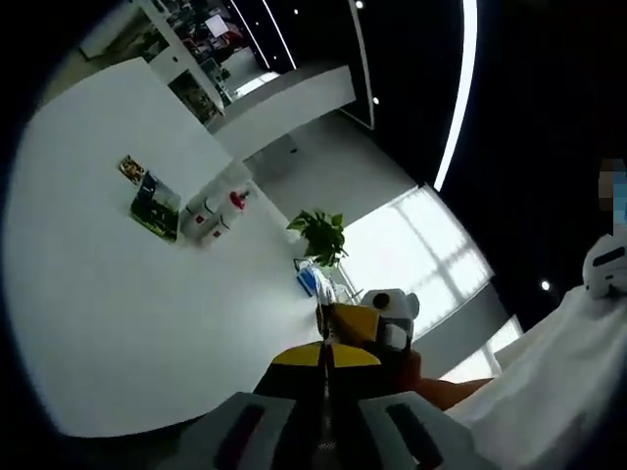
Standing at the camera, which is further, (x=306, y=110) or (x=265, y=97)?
(x=306, y=110)

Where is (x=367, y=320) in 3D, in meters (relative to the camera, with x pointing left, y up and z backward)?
(-0.034, -0.055, -0.148)

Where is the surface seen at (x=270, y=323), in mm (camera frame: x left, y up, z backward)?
(136, -196, -501)

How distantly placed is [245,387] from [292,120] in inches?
119.85

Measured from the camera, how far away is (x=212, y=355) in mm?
254

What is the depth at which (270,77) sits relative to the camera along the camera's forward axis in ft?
13.604

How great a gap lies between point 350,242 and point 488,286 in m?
2.059

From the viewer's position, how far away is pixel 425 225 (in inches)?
100.51

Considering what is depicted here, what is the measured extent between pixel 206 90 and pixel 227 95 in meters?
2.858

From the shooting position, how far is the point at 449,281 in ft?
7.474

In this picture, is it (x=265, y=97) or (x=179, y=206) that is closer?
(x=179, y=206)

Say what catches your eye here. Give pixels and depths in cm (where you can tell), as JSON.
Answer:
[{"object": "green packet", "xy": [154, 211], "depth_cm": 28.0}, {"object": "potted plant", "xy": [320, 235], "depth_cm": 121.1}, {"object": "white table", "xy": [118, 323]}]

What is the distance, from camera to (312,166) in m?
3.116

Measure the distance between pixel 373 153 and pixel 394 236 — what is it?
1434mm

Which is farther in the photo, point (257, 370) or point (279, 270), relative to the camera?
point (279, 270)

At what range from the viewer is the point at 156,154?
342 millimetres

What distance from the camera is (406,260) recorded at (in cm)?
248.3

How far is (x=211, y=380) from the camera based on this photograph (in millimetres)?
219
